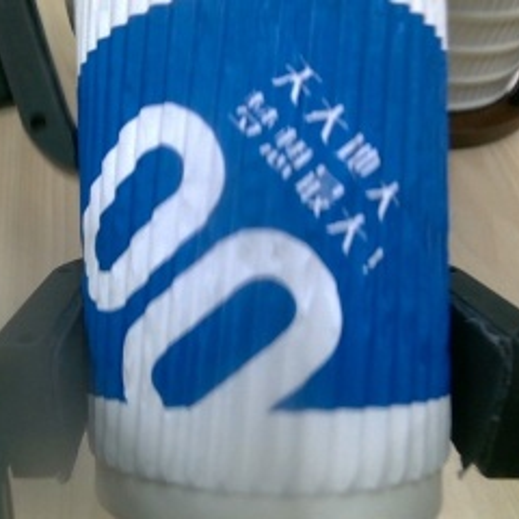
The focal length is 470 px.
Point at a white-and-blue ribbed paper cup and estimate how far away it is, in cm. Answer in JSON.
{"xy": [264, 139], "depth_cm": 6.0}
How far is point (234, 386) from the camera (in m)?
0.06
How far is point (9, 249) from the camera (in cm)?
21.3
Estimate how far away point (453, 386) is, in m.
0.08
